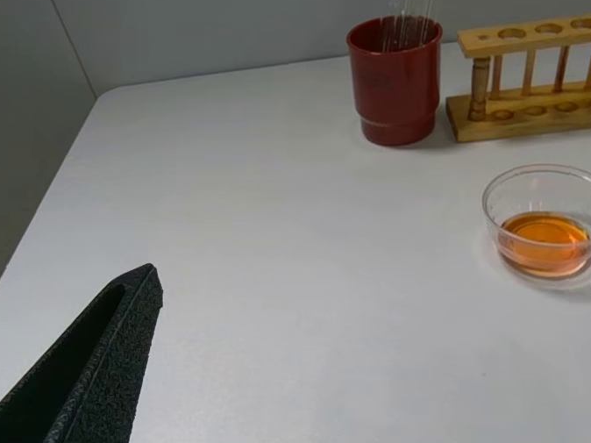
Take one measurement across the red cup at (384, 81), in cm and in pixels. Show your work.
Real span ~ 7.2 cm
Endpoints: (352, 81), (437, 83)
Span in the image = sqrt((437 - 352)**2 + (83 - 81)**2) = 85 px
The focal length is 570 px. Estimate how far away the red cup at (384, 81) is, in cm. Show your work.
Depth = focal length * real span / span in the image = 570 * 7.2 / 85 = 48.3 cm
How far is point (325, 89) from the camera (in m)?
0.598
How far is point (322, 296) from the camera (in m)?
0.394
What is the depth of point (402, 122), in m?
0.496
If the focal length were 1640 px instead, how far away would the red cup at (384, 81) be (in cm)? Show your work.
Depth = focal length * real span / span in the image = 1640 * 7.2 / 85 = 138.9 cm
